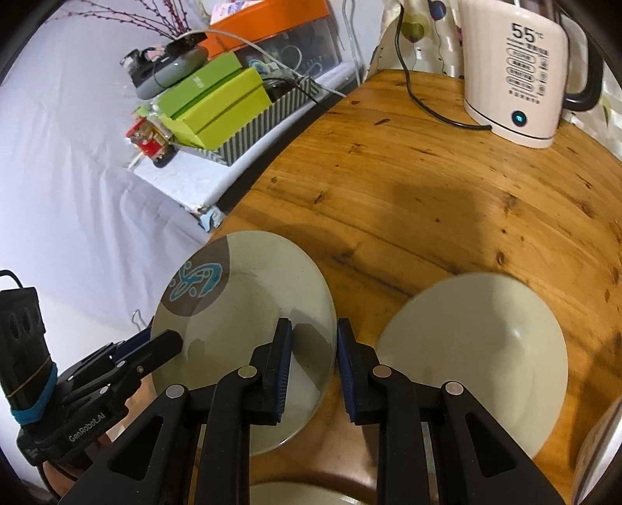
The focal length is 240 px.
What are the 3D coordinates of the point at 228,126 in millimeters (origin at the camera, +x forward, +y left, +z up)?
(322, 132, 221)

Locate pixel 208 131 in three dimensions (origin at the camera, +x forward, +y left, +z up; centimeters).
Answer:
(30.8, 15.9, 20.6)

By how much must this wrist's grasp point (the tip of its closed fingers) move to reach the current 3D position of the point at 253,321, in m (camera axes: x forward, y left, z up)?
(0.012, 0.036, 0.001)

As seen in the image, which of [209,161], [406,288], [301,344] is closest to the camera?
[301,344]

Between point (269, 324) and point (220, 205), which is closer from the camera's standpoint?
point (269, 324)

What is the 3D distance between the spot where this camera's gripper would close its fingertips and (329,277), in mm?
67

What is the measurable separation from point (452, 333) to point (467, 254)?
0.07m

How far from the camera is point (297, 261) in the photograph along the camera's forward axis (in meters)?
0.13

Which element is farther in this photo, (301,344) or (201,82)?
(201,82)

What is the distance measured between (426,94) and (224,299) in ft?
1.24

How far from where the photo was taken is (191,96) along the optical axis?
274 millimetres

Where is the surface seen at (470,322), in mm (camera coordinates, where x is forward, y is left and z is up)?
(124, -102, -37)

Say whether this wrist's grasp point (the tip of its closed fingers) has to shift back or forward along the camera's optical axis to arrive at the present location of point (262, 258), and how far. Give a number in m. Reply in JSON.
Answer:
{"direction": "forward", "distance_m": 0.019}

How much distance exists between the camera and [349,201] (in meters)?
0.22

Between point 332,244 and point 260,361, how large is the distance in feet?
0.44

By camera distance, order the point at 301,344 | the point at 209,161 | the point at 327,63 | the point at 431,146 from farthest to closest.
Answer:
the point at 327,63, the point at 209,161, the point at 431,146, the point at 301,344

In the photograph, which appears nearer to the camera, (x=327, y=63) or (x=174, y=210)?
(x=327, y=63)

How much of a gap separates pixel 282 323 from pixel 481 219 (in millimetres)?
178

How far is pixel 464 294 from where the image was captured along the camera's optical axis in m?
0.13

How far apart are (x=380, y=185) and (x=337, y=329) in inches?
6.19

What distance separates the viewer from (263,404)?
0.07 m

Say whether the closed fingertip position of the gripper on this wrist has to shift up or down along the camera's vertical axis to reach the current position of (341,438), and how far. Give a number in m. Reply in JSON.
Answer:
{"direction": "down", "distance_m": 0.083}

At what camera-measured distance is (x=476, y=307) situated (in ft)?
0.41

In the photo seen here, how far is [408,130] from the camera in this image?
23.5 cm

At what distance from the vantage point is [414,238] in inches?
7.00

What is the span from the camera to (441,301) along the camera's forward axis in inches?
5.28

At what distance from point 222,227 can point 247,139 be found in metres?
0.16
